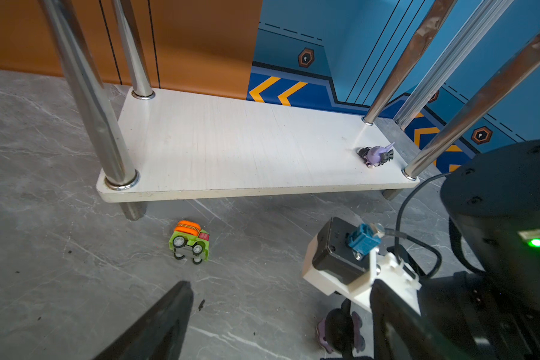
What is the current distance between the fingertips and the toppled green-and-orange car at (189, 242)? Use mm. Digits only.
178
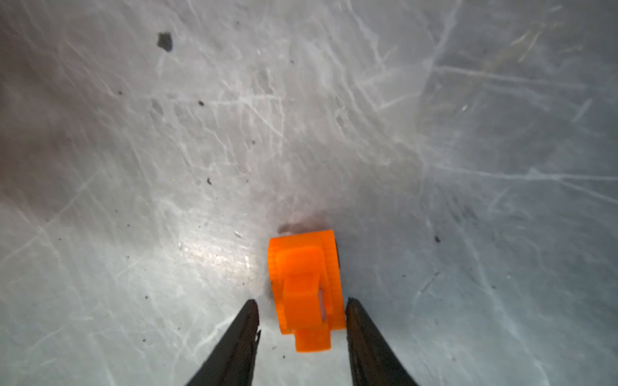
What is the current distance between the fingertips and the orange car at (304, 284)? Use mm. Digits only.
25
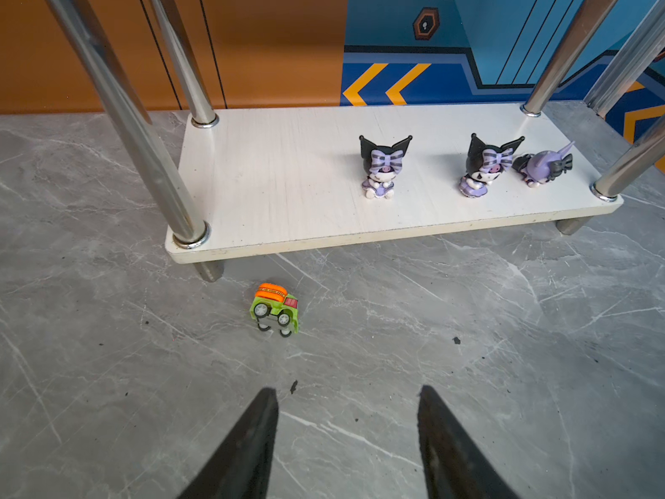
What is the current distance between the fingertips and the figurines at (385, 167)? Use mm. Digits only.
212
